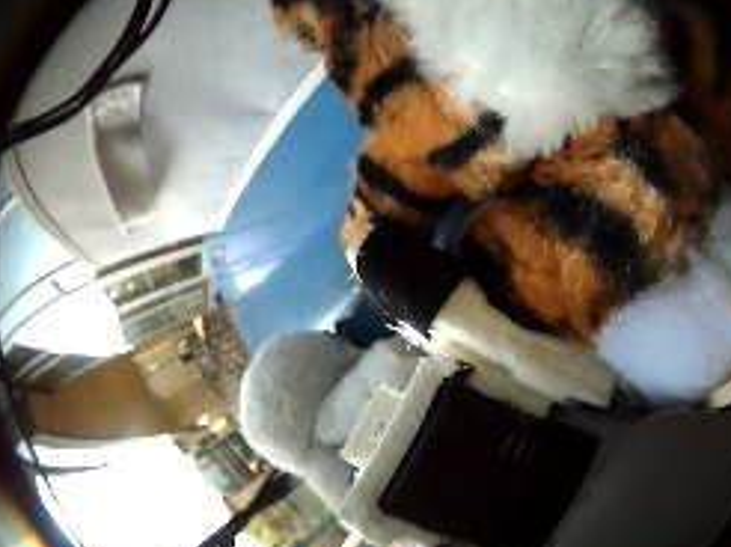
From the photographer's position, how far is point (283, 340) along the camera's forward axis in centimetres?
10.4

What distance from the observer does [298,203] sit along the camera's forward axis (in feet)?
0.443

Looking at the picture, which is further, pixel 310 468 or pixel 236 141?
pixel 236 141

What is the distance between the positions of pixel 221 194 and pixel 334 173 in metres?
0.132

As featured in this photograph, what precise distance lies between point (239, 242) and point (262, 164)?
10.6 centimetres

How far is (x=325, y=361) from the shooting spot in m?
0.094

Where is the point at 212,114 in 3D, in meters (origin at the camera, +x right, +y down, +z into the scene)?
(-0.078, -0.078, 0.085)

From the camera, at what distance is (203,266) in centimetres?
269.8

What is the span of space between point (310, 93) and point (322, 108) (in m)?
0.012

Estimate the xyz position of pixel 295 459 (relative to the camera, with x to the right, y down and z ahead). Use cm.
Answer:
(-3.2, 7.9, 7.8)

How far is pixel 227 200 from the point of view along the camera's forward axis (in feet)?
0.632

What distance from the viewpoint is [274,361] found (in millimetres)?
94

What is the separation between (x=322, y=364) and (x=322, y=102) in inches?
4.95

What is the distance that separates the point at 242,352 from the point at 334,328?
167.13 inches

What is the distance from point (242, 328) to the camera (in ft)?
1.139

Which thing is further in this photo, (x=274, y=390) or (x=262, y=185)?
(x=262, y=185)

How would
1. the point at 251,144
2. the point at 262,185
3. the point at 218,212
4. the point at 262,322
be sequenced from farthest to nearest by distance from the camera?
the point at 262,322, the point at 218,212, the point at 262,185, the point at 251,144

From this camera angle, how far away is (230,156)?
130 millimetres

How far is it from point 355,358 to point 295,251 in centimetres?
8.7

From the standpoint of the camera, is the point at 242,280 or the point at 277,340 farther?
the point at 242,280

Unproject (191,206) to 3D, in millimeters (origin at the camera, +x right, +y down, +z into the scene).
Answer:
(-152, -58, 166)

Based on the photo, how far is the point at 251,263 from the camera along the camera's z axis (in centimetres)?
22.0

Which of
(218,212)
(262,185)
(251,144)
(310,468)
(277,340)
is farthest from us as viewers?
(218,212)
